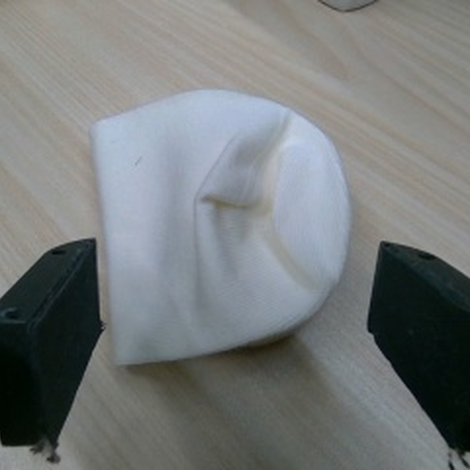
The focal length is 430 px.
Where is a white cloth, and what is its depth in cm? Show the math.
Position in the image: (220, 173)
Edge pixels: (105, 233), (348, 209)
Apparent size = √((348 - 105)² + (233 - 209)²) = 244 px
Actual size ≈ 7.4 cm
Distance = focal length · actual size / apparent size = 430 · 7.4 / 244 = 13.0 cm
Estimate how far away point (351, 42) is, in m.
0.192
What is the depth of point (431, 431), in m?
0.117
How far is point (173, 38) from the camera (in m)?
0.192
